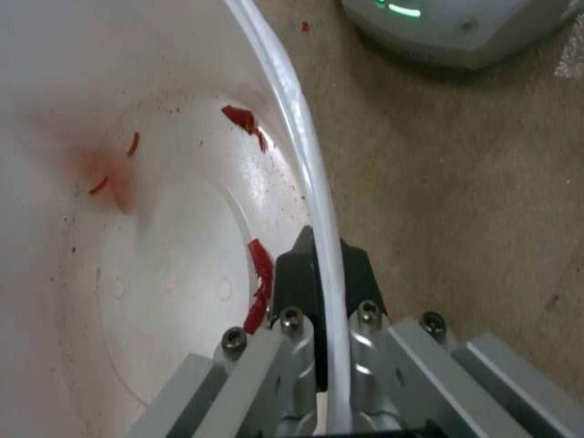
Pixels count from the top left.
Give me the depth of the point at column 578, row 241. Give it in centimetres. about 57.5cm
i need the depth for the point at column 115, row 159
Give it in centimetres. about 20.9cm
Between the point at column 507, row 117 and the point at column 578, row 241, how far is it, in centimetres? about 22.5cm
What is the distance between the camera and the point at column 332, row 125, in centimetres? about 79.3cm
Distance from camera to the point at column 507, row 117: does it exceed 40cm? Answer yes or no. yes
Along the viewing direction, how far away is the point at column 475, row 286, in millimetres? about 652mm
